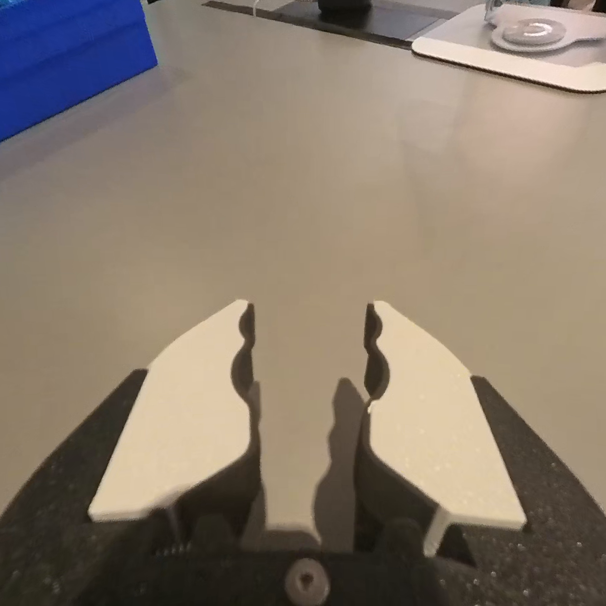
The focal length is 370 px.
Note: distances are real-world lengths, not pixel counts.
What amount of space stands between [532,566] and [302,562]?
3.5 cm

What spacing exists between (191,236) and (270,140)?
0.144 metres

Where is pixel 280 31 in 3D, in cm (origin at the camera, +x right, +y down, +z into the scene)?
(-3.2, -38.6, 56.1)

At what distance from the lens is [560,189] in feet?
0.912

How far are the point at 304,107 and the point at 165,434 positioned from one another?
412mm

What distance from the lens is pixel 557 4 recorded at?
158.6cm

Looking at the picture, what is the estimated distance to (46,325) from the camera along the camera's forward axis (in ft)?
0.860

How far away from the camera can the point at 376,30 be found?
0.512m

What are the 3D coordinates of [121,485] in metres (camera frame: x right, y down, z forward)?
(-0.032, 0.033, 0.063)

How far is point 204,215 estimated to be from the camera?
1.038 ft

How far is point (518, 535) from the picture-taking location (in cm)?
5.6

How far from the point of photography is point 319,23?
555 millimetres

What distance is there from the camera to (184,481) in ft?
0.209

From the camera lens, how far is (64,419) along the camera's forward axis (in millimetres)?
212

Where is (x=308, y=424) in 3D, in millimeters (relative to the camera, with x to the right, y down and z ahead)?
(3, 66, 191)

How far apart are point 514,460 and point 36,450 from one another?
9.46 inches
